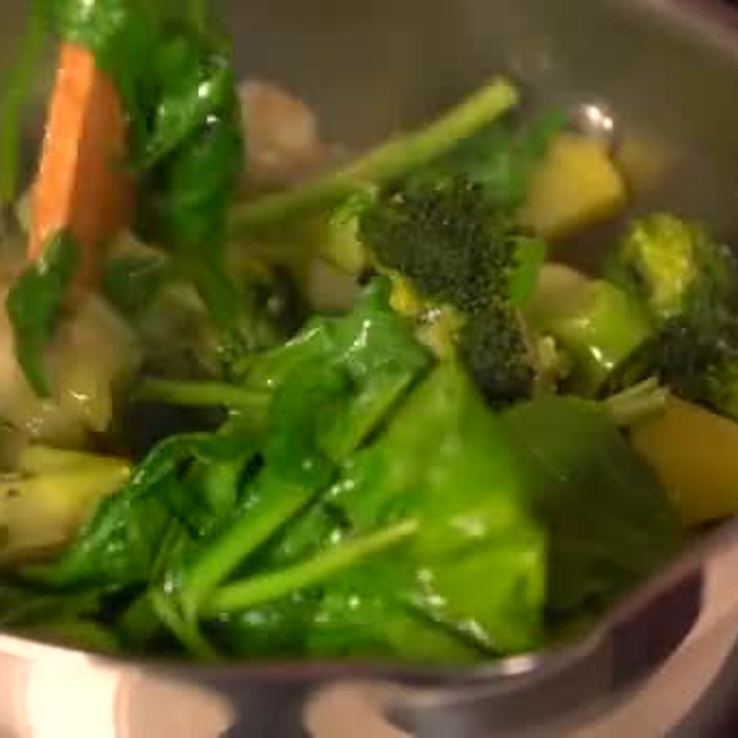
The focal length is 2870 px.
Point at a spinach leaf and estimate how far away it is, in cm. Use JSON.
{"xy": [408, 544], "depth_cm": 48.6}
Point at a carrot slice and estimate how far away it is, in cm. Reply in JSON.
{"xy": [83, 165], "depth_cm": 54.5}
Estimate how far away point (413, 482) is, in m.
0.487
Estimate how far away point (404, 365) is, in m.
0.503
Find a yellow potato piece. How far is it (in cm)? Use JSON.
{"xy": [706, 460], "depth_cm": 54.9}
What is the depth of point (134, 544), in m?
0.509
